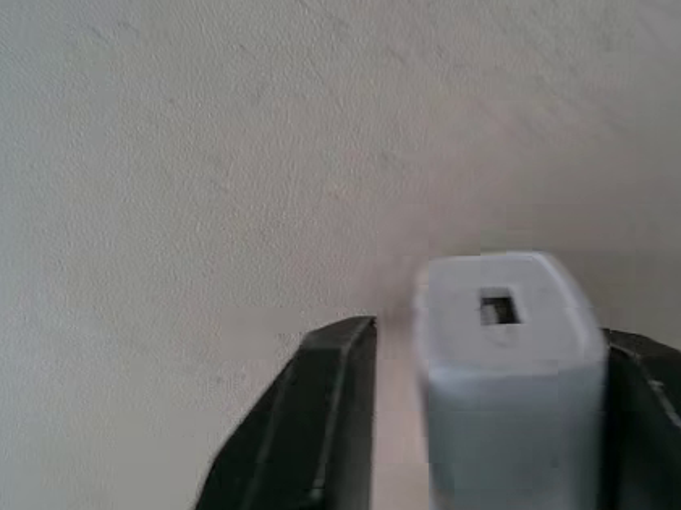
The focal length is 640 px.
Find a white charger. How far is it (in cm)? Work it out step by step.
Position in the image: (507, 412)
Edge pixels: (426, 448), (599, 448)
Apparent size = 599 - 426 = 173 px
Real size ≈ 2.1 cm
Depth = focal length × real size / apparent size = 640 × 2.1 / 173 = 7.8 cm
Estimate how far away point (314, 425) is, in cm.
6.7
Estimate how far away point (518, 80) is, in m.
0.093
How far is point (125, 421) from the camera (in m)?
0.126
